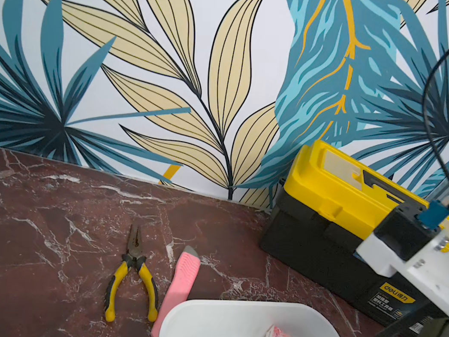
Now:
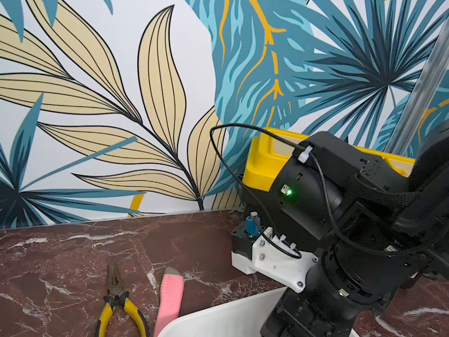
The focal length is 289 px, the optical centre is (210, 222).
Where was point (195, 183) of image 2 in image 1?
[231, 172]
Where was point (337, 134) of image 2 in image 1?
[384, 168]
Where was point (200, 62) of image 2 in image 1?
[276, 53]
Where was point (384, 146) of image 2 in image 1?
[426, 195]
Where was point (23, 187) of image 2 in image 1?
[69, 122]
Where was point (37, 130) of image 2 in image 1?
[99, 72]
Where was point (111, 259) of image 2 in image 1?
[135, 220]
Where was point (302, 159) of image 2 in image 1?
moved
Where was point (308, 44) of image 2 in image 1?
[387, 70]
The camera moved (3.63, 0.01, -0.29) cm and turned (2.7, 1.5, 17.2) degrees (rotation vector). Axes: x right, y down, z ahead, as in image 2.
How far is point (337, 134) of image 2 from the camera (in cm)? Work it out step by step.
Match in image 1: (384, 168)
Lens distortion: small, but non-square pixels can throw off triangulation
Depth by eye ≈ 70.7 cm
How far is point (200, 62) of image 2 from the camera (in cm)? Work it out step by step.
Match in image 1: (276, 53)
Lens distortion: small, but non-square pixels can throw off triangulation
Depth by eye ≈ 50.5 cm
